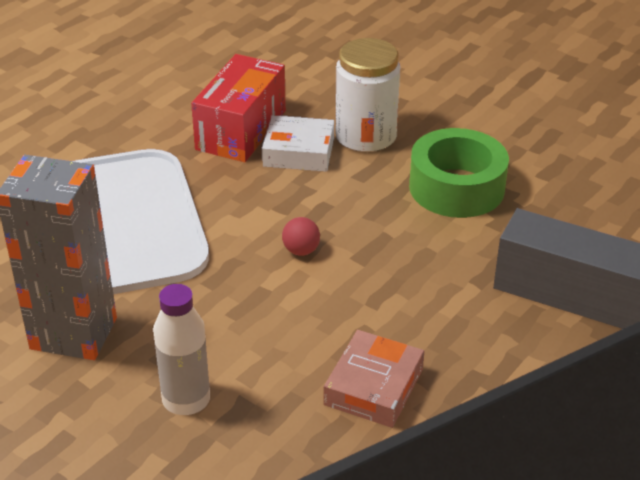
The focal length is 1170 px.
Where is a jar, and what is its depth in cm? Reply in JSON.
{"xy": [367, 94], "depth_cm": 140.0}
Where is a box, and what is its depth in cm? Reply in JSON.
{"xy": [298, 143], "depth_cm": 142.6}
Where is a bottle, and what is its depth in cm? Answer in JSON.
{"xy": [181, 352], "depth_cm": 107.3}
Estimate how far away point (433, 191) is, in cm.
135.1
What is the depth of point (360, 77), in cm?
139.2
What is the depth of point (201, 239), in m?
1.31
